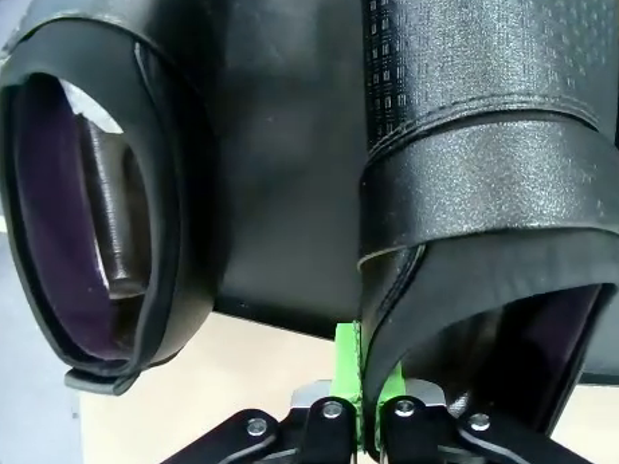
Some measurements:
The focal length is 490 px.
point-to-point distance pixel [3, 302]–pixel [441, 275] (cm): 155
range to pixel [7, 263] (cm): 127
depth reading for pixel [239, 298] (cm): 24
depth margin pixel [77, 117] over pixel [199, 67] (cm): 4
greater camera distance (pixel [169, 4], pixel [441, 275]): pixel [169, 4]
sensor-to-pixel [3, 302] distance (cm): 129
